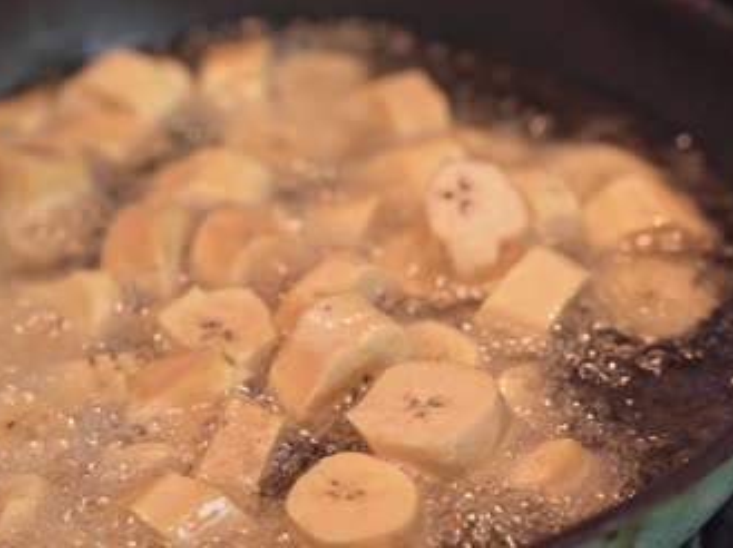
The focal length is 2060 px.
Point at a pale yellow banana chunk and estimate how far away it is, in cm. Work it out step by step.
Position in the image: (433, 415)
Opposite edges: (348, 413), (506, 417)
Size in the image = √((506 - 348)² + (417 - 413)²) = 158 px
Actual size ≈ 3.7 cm
Distance = focal length × actual size / size in the image = 2060 × 3.7 / 158 = 48.2 cm
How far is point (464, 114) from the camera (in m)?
0.614
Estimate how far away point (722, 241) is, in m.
0.554
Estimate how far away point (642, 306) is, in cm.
53.4
